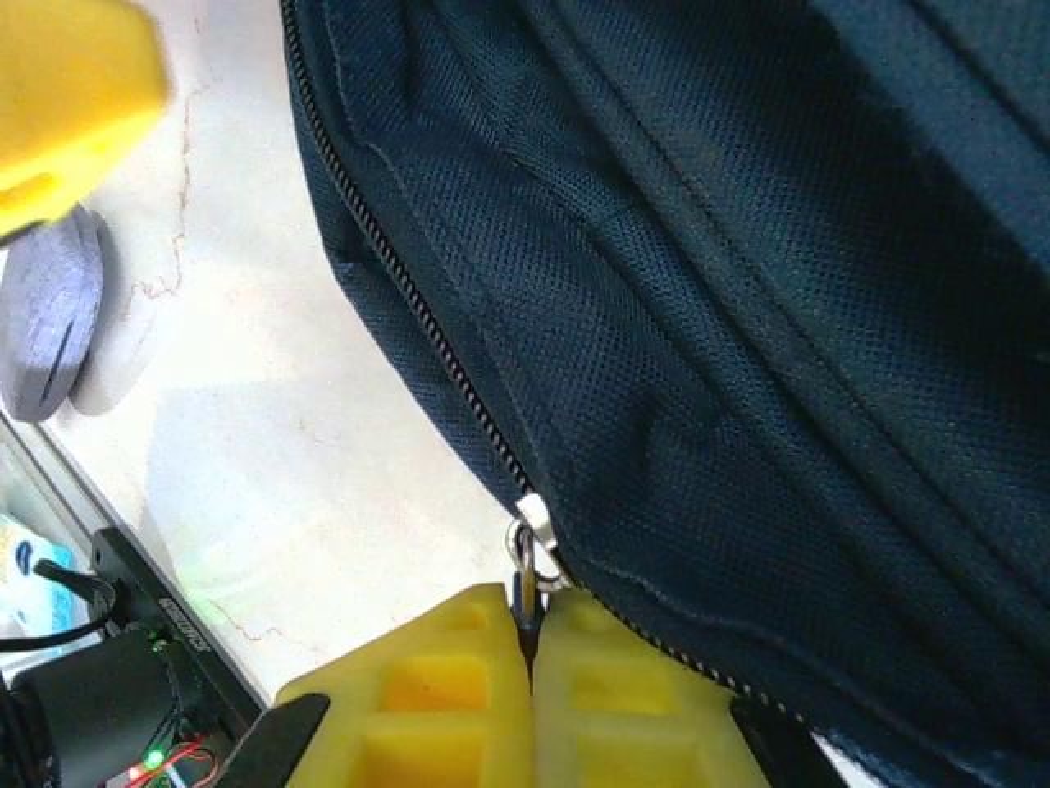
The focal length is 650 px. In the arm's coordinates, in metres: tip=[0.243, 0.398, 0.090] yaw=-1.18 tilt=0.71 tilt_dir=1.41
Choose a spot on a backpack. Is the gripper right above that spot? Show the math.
Backpack: at (698, 263)
Where the gripper would land: (712, 509)
Offset right in the picture ~ 0.019 m (as if seen from straight overhead; perspective puts the point's pixel left of the landing spot)
Offset up in the picture ~ 0.052 m
Picture right, in the arm's axes = (cos(yaw), sin(yaw)) = (cos(-1.18), sin(-1.18)) = (0.381, -0.925)
Picture up, in the arm's axes = (-sin(yaw), cos(yaw)) = (0.925, 0.381)
Move = offset right * picture right + offset up * picture up = 0.019 * (0.381, -0.925) + 0.052 * (0.925, 0.381) = (0.055, 0.002) m
Target = tip + move = (0.243, 0.398) + (0.055, 0.002) = (0.298, 0.400) m
Length of the move = sqrt(0.055**2 + 0.002**2) = 0.055 m
Lined up (within 0.02 m)? 0.055 >= 0.02, so no
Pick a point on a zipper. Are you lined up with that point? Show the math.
Zipper: at (534, 509)
Where the gripper would land: (712, 509)
Offset right in the picture ~ 0.007 m (as if seen from straight overhead; perspective puts the point's pixel left of the landing spot)
Offset up in the picture ~ 0.021 m
Picture right, in the arm's axes = (cos(yaw), sin(yaw)) = (cos(-1.18), sin(-1.18)) = (0.381, -0.925)
Picture up, in the arm's axes = (-sin(yaw), cos(yaw)) = (0.925, 0.381)
Move = offset right * picture right + offset up * picture up = 0.007 * (0.381, -0.925) + 0.021 * (0.925, 0.381) = (0.022, 0.002) m
Target = tip + move = (0.243, 0.398) + (0.022, 0.002) = (0.265, 0.400) m
Length of the move = sqrt(0.022**2 + 0.002**2) = 0.022 m
Lined up (within 0.02 m)? 0.022 >= 0.02, so no
